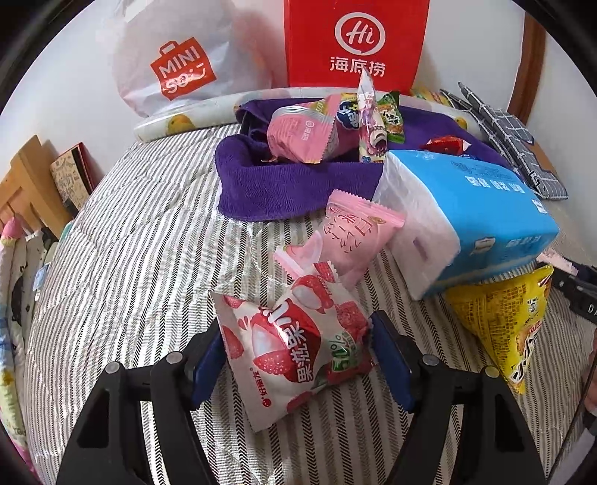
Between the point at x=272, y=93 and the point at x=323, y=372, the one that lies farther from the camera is the point at x=272, y=93.
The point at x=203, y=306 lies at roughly 124 mm from the camera.
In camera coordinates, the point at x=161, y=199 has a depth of 188 mm.
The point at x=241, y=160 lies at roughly 154 mm from the camera.
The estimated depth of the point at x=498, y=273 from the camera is 132 mm.
